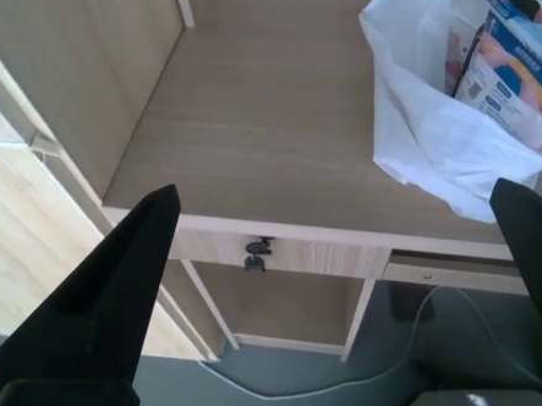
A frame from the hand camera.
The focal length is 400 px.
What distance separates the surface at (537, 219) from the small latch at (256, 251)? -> ~36.2cm
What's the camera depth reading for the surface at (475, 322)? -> ~99.8cm
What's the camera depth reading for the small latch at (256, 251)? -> ~45.0cm
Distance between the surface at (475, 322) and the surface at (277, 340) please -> ~50.7cm
